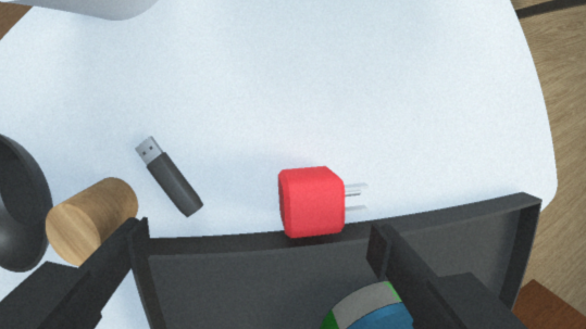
Query: Give me the side offset to the tray at (315, 281), measured from the fingertips.
Result: Roughly 0.037 metres to the right.
Query: find the forward offset of the bowl at (3, 200) from the fingertips along the tool axis
Result: Something like 0.031 metres.
Query: How far is the can at (370, 325) in front of your fingers, counting only the gripper's forward direction?
Result: 0.007 metres ahead.
Query: In the camera's picture, would you move the gripper up or down to point at the tray at (315, 281)?
Result: Down, toward the tray at (315, 281).
Query: What distance along the pointing axis separates the jaws from the plug at (314, 201)?
Result: 0.009 metres or so.
Query: In the gripper's frame, what's the up/down move from the current aim to the cylinder at (89, 218)?
Result: 0.014 metres up relative to the gripper axis.
Query: need to line up on the can at (370, 325), how much each way
Result: Go 0.066 metres to the right and 0.065 metres down.
